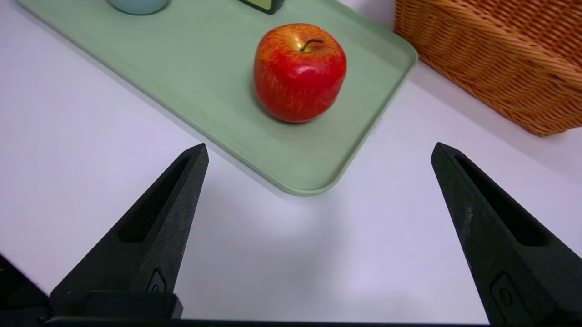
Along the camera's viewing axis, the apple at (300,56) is 8.6 in out.
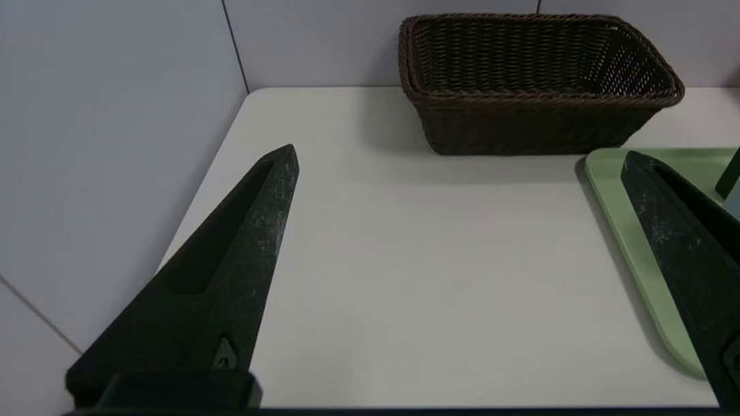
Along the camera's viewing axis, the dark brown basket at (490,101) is 16.6 in out.
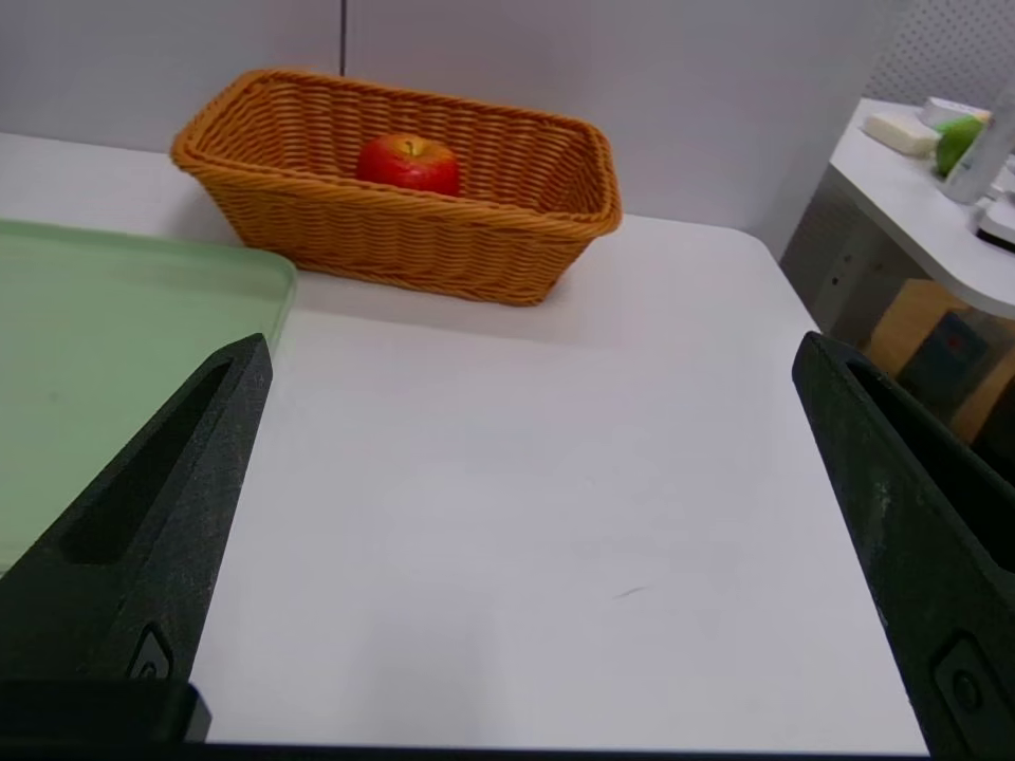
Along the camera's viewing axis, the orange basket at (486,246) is 17.6 in out.
